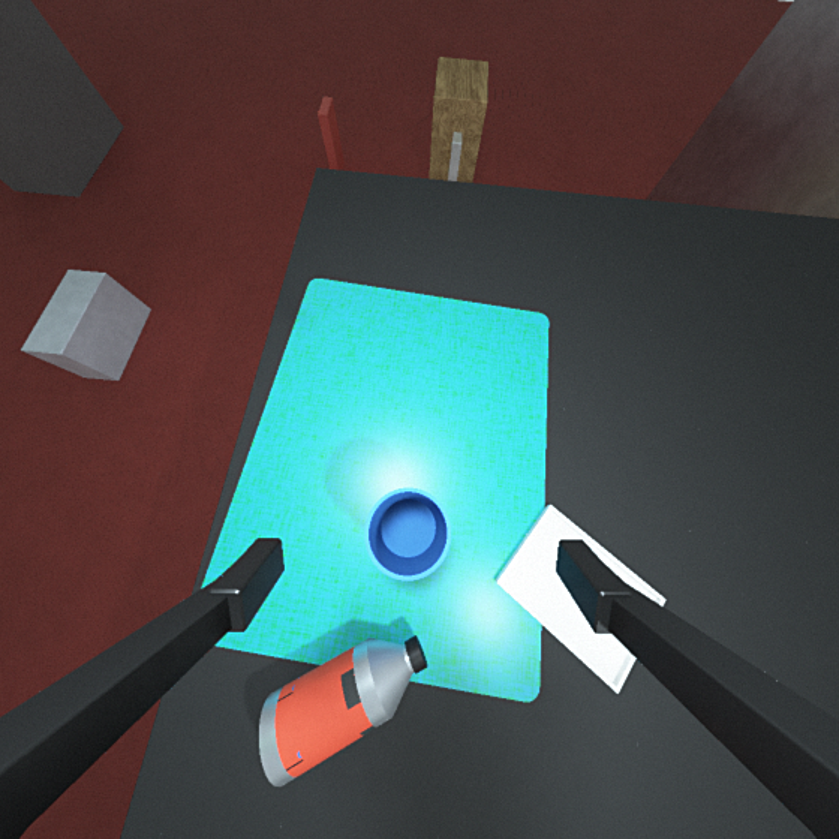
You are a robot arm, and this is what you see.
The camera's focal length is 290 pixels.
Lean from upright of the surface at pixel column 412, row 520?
90 deg.

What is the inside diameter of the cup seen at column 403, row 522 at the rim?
72 mm.

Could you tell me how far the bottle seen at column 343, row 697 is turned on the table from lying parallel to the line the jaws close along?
26 deg.

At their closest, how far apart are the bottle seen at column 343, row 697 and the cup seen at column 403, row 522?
70 mm.

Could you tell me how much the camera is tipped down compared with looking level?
72 deg.

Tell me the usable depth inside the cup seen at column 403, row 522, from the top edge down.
118 mm.

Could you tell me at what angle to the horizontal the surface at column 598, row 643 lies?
0 deg.

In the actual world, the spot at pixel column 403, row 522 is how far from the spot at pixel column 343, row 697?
173 mm.

